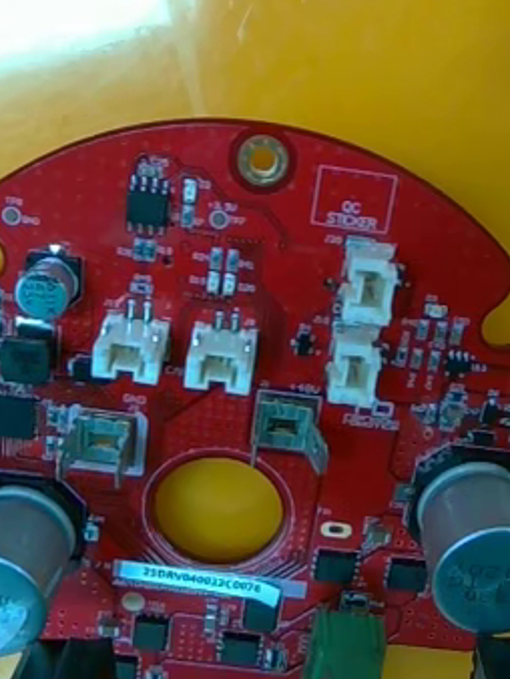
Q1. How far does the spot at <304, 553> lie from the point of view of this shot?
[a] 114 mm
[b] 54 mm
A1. a

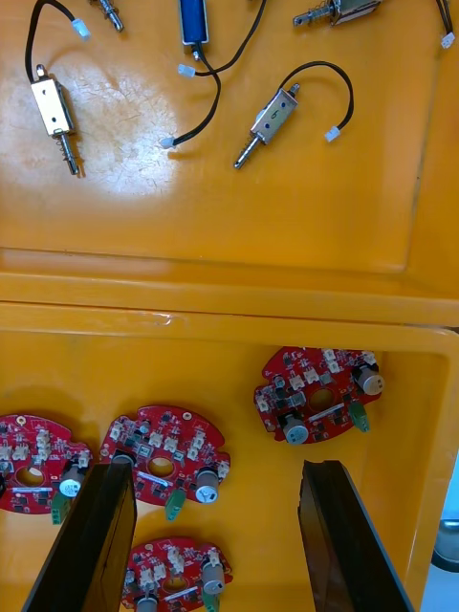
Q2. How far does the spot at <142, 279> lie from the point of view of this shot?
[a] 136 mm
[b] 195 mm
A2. b

